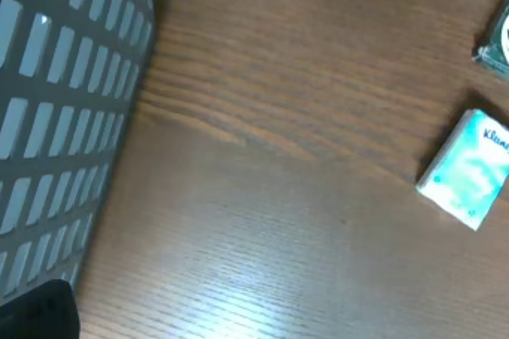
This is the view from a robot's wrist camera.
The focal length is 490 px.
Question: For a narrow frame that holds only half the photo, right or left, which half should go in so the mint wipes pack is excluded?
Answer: left

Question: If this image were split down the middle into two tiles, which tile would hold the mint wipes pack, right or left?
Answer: right

